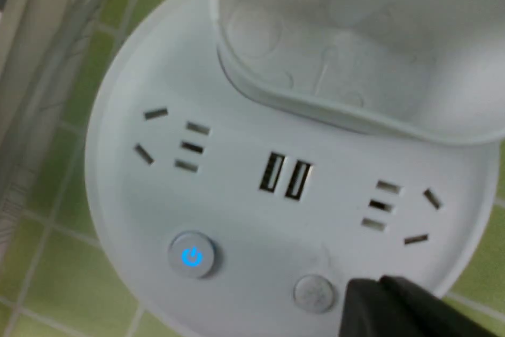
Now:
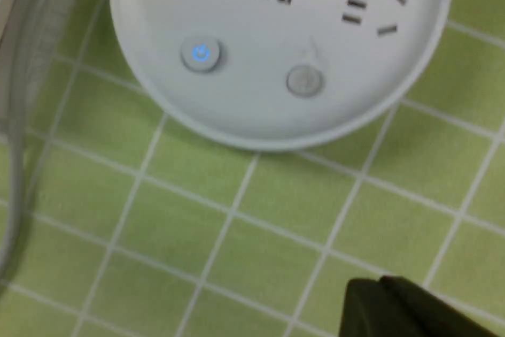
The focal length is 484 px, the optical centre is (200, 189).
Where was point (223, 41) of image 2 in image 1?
[218, 243]
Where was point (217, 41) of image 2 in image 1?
[212, 244]
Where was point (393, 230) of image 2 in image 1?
out of view
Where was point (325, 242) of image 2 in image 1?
out of view
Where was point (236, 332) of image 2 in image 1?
out of view
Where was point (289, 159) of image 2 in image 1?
out of view
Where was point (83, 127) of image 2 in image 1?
[56, 295]
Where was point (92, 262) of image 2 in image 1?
out of view
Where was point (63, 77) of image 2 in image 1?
[33, 239]
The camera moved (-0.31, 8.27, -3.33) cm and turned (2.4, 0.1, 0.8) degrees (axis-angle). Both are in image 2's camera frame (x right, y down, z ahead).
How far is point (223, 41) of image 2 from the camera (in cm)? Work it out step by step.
Same point in image 1: (218, 243)
Lens distortion: small
Without the rotation = (218, 243) rotated by (-2.4, -0.1, -0.8) degrees = (218, 263)
Parallax in y = 263 - 41 = 222 px
Pixels from centre = 263 - 189 = 74 px
Depth = (focal length * move down - pixels from centre * move ahead) / parallax = (484 * 8.27 - 74 * (-3.33)) / 222 = (4002.68 - (-246.42)) / 222 = 4249.1 / 222 = 19.1 cm
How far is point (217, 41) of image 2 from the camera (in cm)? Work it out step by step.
Same point in image 1: (212, 244)
Lens distortion: small
Without the rotation = (212, 244) rotated by (-2.4, -0.1, -0.8) degrees = (212, 264)
Parallax in y = 264 - 41 = 223 px
Pixels from centre = 264 - 189 = 75 px
Depth = (focal length * move down - pixels from centre * move ahead) / parallax = (484 * 8.27 - 75 * (-3.33)) / 223 = (4002.68 - (-249.75)) / 223 = 4252.43 / 223 = 19.1 cm
